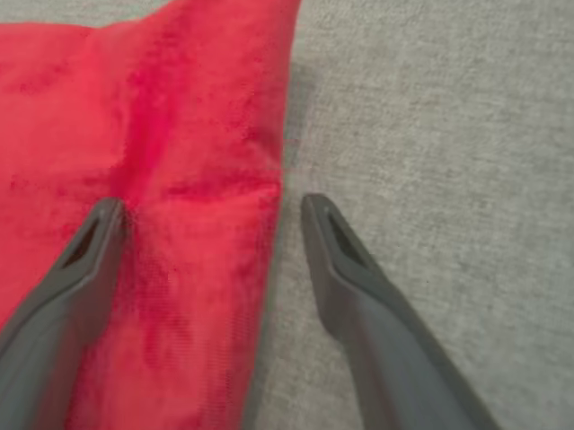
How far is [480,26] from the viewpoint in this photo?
4.74 inches

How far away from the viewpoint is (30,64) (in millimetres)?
121

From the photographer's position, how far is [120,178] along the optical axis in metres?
0.10

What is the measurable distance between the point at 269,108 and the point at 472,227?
4.8 cm

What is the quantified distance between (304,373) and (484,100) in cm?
7.4

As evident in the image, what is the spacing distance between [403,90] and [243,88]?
0.136 ft

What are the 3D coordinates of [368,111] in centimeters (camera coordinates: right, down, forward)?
(2.0, -2.6, 11.4)

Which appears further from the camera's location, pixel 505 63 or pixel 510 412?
pixel 505 63

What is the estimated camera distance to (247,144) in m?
0.10

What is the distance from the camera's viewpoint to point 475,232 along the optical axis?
9.8cm

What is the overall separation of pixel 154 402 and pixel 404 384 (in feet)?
0.15

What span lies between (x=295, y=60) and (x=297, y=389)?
0.09 metres

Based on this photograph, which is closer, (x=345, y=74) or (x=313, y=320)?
(x=313, y=320)

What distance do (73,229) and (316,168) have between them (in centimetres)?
6.1

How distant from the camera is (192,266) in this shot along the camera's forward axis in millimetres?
94

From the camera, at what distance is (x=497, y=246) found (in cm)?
9.7

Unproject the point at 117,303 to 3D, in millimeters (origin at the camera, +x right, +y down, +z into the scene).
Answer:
(-37, 20, 96)

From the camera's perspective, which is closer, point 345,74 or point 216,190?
point 216,190

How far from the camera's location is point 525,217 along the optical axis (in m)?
0.10

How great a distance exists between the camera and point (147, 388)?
8.7cm

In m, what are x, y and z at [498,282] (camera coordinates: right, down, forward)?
(0.039, 0.012, 0.094)
